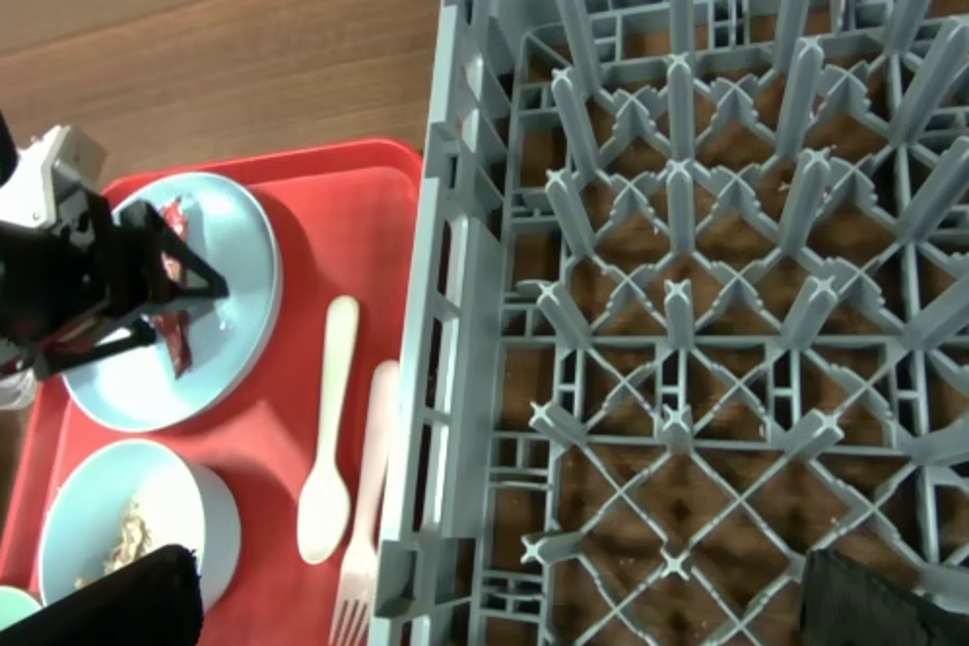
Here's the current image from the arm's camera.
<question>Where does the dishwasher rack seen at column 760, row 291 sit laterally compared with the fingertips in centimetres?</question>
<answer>It comes to 13.2 cm to the right.</answer>
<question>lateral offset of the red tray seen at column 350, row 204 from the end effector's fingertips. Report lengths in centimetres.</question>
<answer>Close to 10.1 cm to the left.</answer>
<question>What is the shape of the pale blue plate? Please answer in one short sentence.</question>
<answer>The plate is round.</answer>
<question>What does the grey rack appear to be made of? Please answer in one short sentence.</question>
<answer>The rack appears to be made of plastic.</answer>
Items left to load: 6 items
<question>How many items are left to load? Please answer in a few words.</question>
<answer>6 items</answer>
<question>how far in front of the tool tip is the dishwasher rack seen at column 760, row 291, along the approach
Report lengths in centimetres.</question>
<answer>23.3 cm from the fingertips.</answer>
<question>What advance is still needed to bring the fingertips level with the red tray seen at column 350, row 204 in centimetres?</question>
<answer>34.7 cm more.</answer>
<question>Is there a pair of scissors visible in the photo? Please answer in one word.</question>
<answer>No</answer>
